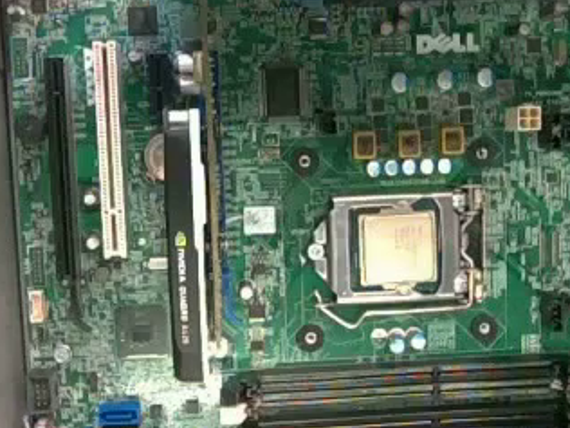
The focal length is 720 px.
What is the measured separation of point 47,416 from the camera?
0.288 meters

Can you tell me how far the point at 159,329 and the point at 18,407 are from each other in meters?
0.062

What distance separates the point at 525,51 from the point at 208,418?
0.200 metres

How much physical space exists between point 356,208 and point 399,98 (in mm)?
48

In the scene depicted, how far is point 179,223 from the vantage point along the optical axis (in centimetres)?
22.3

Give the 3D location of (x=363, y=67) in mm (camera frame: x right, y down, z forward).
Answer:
(32, -60, 292)

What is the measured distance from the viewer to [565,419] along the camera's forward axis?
316mm

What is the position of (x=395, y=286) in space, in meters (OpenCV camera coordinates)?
(0.045, 0.030, 0.300)

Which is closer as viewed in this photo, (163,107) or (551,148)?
(163,107)

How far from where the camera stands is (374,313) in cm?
30.2

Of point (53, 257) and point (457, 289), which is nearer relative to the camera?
point (53, 257)

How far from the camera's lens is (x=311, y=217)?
0.973 feet

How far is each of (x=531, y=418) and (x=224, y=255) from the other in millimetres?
149

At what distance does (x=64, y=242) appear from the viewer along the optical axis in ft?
0.931

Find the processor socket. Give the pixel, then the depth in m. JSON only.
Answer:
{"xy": [401, 250], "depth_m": 0.298}

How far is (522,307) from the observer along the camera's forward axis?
0.311m

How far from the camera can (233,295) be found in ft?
0.966
